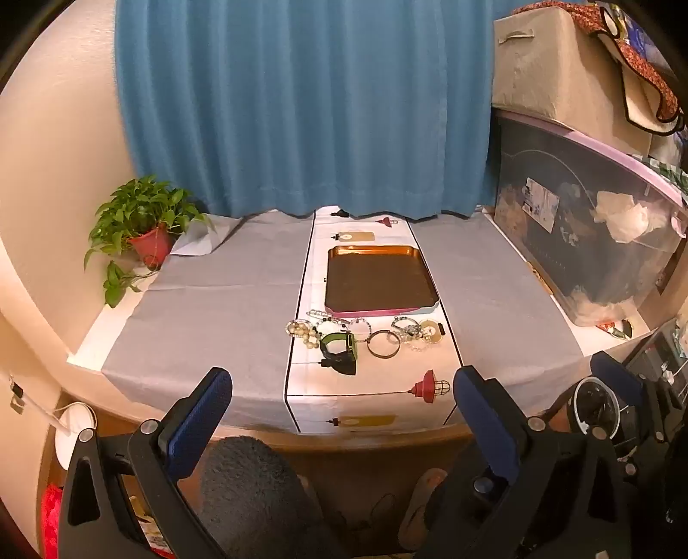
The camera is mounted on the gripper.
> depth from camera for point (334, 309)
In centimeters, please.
It's roughly 57.6 cm from the lens.
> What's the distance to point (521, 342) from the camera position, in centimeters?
The depth is 46.9 cm.
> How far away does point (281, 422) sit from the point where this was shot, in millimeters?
485 mm from the camera.
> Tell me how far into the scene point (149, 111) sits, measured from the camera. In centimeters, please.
That's 55.9 cm.
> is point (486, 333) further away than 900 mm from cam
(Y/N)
N.
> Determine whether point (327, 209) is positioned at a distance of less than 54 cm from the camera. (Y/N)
N.
